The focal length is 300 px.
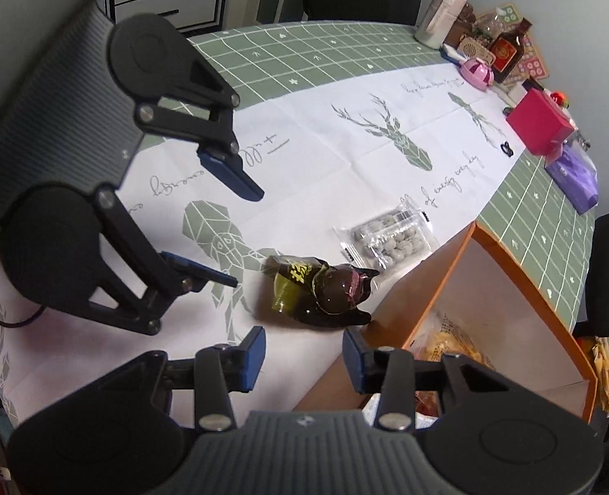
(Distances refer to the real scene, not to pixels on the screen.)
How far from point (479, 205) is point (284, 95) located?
30.9 cm

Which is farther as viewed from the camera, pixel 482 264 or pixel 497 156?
pixel 497 156

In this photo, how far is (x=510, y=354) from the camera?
236 millimetres

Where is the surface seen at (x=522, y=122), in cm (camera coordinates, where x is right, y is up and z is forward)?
(49.9, 29.3, 53.1)

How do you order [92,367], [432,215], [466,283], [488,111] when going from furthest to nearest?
1. [488,111]
2. [432,215]
3. [466,283]
4. [92,367]

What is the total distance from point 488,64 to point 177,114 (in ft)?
2.584

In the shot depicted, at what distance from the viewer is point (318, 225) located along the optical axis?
297mm

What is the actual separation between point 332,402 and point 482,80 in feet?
2.555

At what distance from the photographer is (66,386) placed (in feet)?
0.569

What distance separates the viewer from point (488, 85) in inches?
23.06

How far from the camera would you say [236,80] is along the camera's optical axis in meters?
0.379

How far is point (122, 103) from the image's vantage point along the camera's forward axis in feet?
0.307

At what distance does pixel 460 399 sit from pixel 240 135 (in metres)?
0.334

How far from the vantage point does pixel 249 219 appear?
0.282 m

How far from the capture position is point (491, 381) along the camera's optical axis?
6.7cm

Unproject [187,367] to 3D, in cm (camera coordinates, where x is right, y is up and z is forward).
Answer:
(-3.7, -3.7, 8.6)

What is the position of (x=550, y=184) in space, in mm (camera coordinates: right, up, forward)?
(536, 144, 501)

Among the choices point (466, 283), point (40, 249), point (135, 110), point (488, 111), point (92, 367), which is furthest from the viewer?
point (488, 111)

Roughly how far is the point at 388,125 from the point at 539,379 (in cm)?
37.6

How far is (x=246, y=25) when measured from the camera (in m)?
1.643

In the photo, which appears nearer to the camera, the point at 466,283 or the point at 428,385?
the point at 428,385

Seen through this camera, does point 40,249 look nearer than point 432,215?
Yes

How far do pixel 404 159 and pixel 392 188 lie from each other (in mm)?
63
